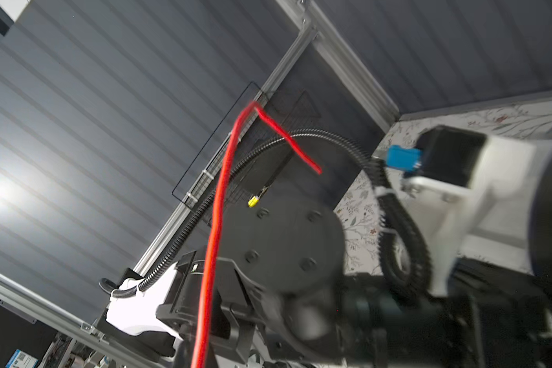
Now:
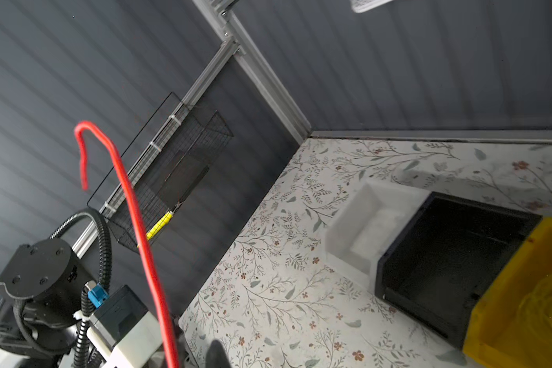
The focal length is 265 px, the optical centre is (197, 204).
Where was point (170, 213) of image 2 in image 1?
[256, 198]
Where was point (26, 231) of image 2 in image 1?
[118, 220]
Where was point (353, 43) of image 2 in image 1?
out of view
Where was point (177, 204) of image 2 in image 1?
[262, 189]
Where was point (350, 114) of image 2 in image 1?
[455, 85]
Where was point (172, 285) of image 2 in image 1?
hidden
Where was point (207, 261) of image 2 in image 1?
hidden
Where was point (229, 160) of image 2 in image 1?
[308, 150]
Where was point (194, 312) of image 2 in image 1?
hidden
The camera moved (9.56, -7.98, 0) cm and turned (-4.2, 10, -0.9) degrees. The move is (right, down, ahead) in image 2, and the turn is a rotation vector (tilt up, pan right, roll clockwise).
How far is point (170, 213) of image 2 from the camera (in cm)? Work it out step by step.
In image 1: (256, 198)
Lens distortion: small
With the camera's turn undone = (256, 198) rotated by (4.2, -10, 0.9) degrees = (209, 179)
Parallax in x = 209 - 170 = 39 px
Pixels from centre = 209 - 197 = 12 px
Depth = (focal length * move right - pixels from centre * move ahead) / parallax = (265 * 9.56 - 12 * 0) / 39 = (2533.4 - 0) / 39 = 2533.4 / 39 = 65.0 cm
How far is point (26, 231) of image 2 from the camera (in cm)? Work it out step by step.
In image 1: (118, 220)
Lens distortion: small
With the camera's turn undone = (118, 220) rotated by (4.2, -10, 0.9) degrees = (64, 199)
Parallax in x = 64 - 26 = 38 px
Pixels from centre = 64 - 197 = -133 px
Depth = (focal length * move right - pixels from centre * move ahead) / parallax = (265 * 9.56 - (-133) * 0) / 38 = (2533.4 - 0) / 38 = 2533.4 / 38 = 66.7 cm
